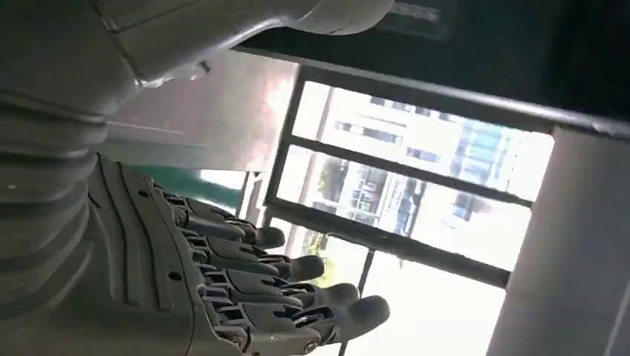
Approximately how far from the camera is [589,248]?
2.044 metres

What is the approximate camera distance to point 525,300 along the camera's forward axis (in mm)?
2145

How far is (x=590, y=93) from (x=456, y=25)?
167 millimetres

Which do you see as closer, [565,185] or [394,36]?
[394,36]

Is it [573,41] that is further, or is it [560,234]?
[560,234]

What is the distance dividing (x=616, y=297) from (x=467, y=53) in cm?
249.8

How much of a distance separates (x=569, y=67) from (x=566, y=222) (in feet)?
7.332

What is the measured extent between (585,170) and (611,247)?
506 mm

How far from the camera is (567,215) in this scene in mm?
2089

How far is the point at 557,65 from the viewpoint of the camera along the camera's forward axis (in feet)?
1.184

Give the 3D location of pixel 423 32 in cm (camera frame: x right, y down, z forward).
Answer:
(13.1, -18.0, 38.7)

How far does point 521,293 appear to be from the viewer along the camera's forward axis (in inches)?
84.76

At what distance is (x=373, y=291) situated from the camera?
2816 millimetres

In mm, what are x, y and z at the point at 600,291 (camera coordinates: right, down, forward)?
(1803, 706, 2016)

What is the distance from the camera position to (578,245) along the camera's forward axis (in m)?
2.064

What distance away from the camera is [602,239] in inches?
79.64

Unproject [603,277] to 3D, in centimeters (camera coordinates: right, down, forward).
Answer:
(182.1, 61.2, 201.5)

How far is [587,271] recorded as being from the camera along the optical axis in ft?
6.702

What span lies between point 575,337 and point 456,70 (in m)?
2.515

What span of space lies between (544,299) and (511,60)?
92.80 inches
